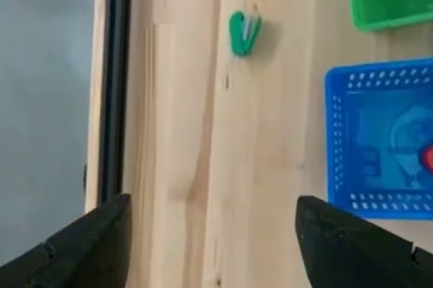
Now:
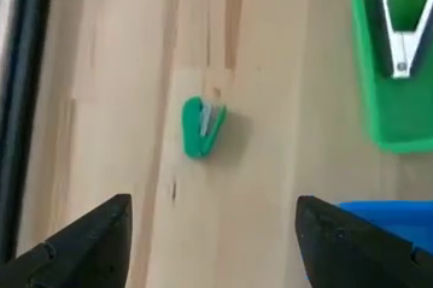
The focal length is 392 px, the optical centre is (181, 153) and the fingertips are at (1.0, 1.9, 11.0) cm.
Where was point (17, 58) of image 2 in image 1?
out of view
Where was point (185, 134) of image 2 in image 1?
[232, 39]
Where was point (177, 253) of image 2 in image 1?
[231, 125]
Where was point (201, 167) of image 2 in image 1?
[245, 63]
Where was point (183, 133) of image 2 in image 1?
[231, 38]
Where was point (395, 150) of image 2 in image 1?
[372, 28]
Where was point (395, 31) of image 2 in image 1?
out of view
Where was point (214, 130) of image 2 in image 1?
[252, 34]
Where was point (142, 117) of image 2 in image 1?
[202, 31]
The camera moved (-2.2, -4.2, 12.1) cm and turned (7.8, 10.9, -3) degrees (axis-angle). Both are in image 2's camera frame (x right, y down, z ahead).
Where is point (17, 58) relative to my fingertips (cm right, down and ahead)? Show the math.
In image 1: out of view, so can't triangulate
Depth: about 27.8 cm
Right of the camera = (x - centre x) * depth / focal length = (17 - 181) * 27.8 / 392 = -11.6 cm
Down from the camera = (y - centre y) * depth / focal length = (58 - 153) * 27.8 / 392 = -6.7 cm
From the fingertips = (right, down, depth) - fingertips = (-11.6, -6.7, 27.8) - (1.0, 1.9, 11.0) = (-12.6, -8.6, 16.8) cm
Is that point where the fingertips would close? no
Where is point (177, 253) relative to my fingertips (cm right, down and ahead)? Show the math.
In image 1: (231, 125)
Lens distortion: small
Without the rotation = (231, 125) rotated by (-7.8, -10.9, 3) degrees = (156, 179)
Parallax in y = 179 - 253 = -74 px
Pixels from centre = 179 - 153 = 26 px
Depth = (focal length * move down - pixels from centre * move ahead) / parallax = (392 * (-4.2) - 26 * 12.1) / (-74) = (-1646.4 - 314.6) / (-74) = -1961 / (-74) = 26.5 cm
Right of the camera = (x - centre x) * depth / focal length = (177 - 181) * 26.5 / 392 = -0.3 cm
Down from the camera = (y - centre y) * depth / focal length = (253 - 153) * 26.5 / 392 = 6.8 cm
From the fingertips = (right, down, depth) - fingertips = (-0.3, 6.8, 26.5) - (1.0, 1.9, 11.0) = (-1.3, 4.9, 15.5) cm
Is that point where the fingertips would close? no
